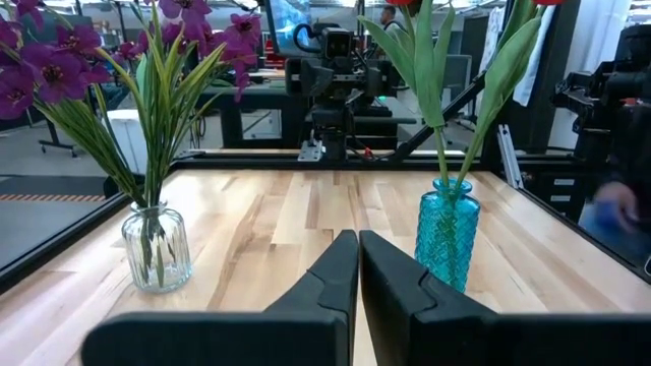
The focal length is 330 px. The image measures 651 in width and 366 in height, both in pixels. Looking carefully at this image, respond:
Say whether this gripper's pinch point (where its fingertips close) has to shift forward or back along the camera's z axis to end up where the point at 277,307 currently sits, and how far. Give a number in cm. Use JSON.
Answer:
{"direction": "back", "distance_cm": 5.0}

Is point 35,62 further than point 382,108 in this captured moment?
No

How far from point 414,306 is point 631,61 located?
0.85m

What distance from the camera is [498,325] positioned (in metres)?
0.04

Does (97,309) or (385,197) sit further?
(385,197)

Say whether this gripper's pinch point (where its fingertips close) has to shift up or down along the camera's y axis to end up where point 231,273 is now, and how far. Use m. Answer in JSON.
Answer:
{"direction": "down", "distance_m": 0.087}

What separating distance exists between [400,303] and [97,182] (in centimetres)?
360.2

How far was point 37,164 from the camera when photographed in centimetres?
338.1

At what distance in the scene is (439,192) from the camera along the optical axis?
311 mm

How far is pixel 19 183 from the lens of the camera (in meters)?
2.90

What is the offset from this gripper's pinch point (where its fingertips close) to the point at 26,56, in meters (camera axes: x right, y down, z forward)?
(-0.199, -0.100, 0.095)

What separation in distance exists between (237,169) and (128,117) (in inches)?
109.14

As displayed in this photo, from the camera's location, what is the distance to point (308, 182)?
683mm

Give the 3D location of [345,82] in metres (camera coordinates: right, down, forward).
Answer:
(0.029, -0.178, 0.569)

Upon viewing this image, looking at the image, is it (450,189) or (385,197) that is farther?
(385,197)

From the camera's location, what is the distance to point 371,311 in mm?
87

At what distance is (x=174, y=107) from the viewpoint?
311 mm

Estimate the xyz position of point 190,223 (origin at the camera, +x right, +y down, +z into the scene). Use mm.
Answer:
(-216, 58, 516)

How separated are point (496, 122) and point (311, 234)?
50.6cm

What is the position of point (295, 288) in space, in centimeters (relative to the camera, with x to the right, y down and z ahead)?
(-0.7, 2.1, 6.7)

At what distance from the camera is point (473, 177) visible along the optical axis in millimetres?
720

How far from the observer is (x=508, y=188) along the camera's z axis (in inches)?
25.79

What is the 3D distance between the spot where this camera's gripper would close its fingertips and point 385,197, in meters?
0.51

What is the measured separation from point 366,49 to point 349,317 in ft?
1.94

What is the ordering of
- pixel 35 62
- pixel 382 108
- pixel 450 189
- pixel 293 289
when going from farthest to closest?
pixel 382 108
pixel 450 189
pixel 35 62
pixel 293 289

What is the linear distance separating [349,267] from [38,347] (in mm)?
364

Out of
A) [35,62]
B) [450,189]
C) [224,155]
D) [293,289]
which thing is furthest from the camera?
[224,155]
